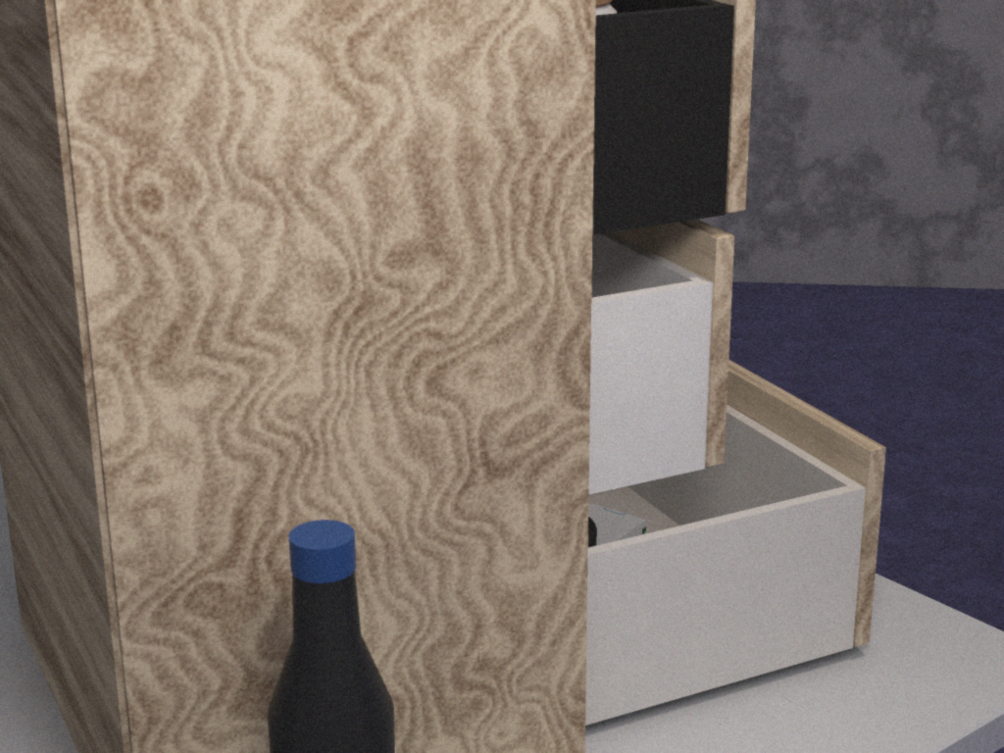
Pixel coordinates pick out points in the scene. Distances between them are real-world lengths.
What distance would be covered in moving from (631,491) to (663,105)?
481mm

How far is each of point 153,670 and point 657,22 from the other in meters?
0.42

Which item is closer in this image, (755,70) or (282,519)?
(282,519)

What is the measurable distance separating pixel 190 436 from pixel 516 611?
22.7 cm

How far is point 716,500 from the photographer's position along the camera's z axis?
1192mm

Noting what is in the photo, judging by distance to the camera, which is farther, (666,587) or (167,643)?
(666,587)

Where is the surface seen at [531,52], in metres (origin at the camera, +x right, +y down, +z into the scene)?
(0.015, -0.161, 0.819)

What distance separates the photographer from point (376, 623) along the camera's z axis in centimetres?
88.8

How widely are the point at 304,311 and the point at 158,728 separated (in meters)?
0.23

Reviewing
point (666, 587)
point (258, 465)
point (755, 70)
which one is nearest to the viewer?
point (258, 465)

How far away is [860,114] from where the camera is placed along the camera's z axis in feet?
12.07

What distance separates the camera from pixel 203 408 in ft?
2.63

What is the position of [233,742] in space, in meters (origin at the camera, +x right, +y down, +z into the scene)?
(-0.142, 0.193, 0.872)

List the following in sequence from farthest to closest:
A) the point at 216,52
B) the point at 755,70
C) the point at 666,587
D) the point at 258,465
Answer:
1. the point at 755,70
2. the point at 666,587
3. the point at 258,465
4. the point at 216,52

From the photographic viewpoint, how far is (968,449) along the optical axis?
115.85 inches

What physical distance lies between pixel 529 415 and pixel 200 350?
0.19m

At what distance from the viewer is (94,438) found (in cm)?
78.7

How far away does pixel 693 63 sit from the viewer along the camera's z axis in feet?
2.90

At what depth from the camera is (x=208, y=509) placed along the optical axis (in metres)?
0.82

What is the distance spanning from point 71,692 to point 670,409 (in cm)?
39.2

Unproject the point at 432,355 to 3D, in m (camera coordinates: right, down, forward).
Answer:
(-0.036, -0.011, 0.850)

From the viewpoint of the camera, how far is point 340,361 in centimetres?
82.7

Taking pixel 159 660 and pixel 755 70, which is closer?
pixel 159 660
